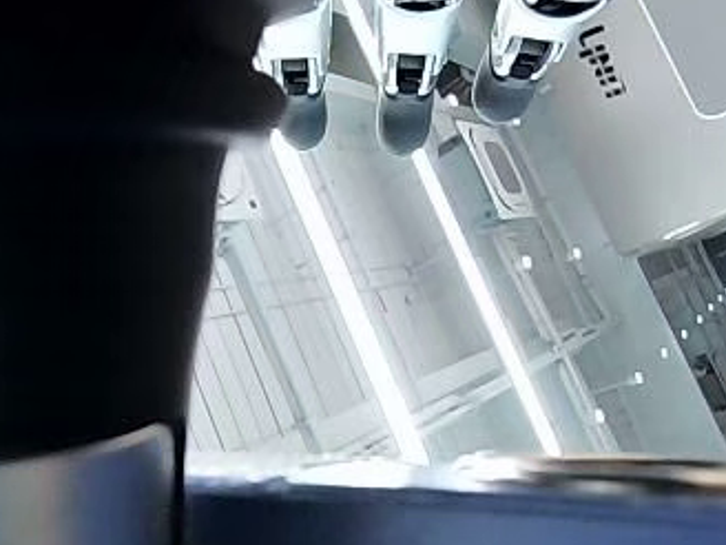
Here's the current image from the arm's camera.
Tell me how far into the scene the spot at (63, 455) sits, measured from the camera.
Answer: ~6.0cm
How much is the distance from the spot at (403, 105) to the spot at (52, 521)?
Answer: ~16.9cm
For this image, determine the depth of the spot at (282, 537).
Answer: ~8.5cm
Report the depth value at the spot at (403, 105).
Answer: ~20.6cm
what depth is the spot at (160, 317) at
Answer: ~6.5cm
